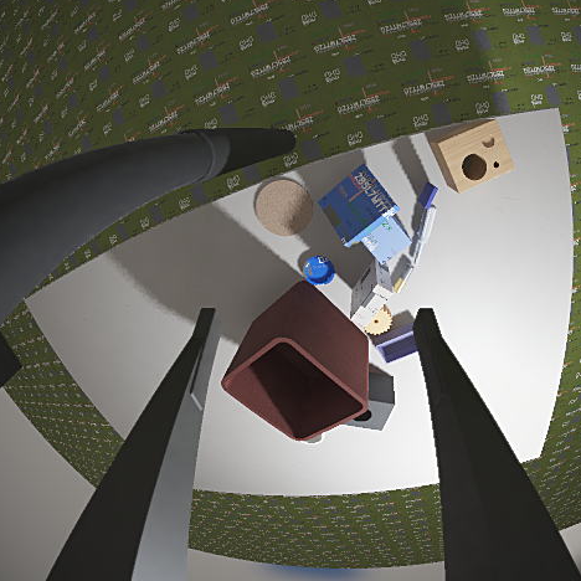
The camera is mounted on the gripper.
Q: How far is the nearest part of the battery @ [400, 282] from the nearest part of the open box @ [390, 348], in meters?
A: 0.07
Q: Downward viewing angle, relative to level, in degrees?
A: 59
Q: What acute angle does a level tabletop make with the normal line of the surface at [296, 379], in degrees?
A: 0
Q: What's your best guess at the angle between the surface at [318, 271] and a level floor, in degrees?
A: 0
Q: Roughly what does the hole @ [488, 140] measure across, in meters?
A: 0.02
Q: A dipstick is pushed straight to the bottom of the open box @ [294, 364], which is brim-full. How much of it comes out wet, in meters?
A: 0.15
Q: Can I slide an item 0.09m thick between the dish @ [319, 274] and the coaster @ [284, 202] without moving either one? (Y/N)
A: N
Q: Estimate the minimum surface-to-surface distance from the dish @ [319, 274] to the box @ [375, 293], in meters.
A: 0.04
